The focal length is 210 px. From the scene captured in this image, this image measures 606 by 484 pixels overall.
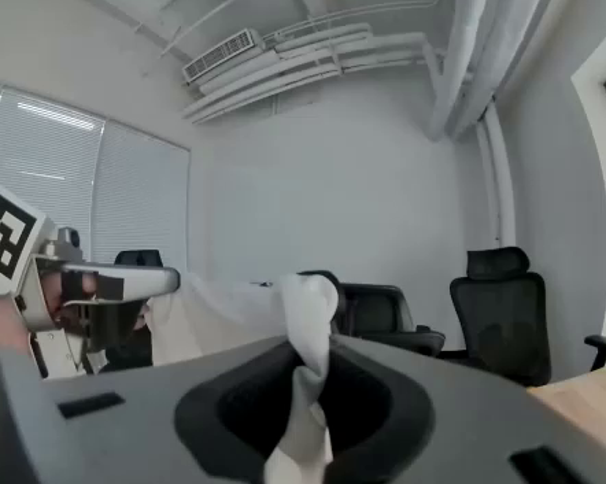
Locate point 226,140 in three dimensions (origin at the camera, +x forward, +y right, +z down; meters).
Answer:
(2.537, -1.040, -1.370)

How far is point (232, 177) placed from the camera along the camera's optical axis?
2482 millimetres

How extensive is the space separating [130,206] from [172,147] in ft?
3.020

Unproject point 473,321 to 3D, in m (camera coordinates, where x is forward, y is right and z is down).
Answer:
(0.777, 0.796, 0.384)

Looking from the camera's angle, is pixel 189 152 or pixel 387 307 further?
pixel 189 152

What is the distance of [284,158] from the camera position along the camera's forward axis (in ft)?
7.192

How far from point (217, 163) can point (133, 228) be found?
1.350 meters

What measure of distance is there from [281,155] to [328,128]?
59.6cm

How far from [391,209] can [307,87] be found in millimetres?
1733

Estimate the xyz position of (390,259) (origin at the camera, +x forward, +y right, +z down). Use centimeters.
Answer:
(178.8, 78.7, 16.6)

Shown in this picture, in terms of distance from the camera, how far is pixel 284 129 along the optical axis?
2195 millimetres

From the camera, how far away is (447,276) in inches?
62.46

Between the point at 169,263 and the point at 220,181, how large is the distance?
4.005 ft

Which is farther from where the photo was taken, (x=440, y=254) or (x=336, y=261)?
(x=336, y=261)

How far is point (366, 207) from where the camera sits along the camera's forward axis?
186.4cm

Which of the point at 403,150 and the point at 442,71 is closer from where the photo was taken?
the point at 442,71

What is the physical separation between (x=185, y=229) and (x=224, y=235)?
51.1 cm

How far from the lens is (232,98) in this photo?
2006mm

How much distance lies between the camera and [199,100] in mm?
2010

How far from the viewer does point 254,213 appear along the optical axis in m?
2.346

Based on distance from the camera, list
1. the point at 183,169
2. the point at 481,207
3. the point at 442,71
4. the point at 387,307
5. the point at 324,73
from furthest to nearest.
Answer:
the point at 183,169 > the point at 324,73 > the point at 481,207 > the point at 442,71 > the point at 387,307

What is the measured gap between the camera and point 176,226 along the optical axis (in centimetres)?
231.7

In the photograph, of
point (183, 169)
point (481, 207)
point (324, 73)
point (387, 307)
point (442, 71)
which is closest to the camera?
point (387, 307)
